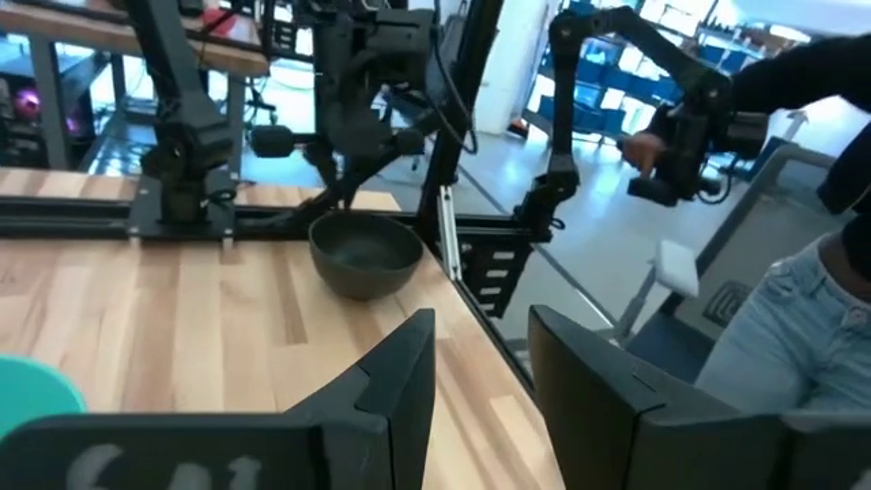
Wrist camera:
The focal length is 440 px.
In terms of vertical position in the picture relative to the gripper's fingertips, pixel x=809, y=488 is further down.
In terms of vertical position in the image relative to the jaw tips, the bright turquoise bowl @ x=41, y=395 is further down.
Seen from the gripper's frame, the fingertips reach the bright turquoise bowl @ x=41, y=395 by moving 0.226m left, 0.099m down and 0.097m forward.
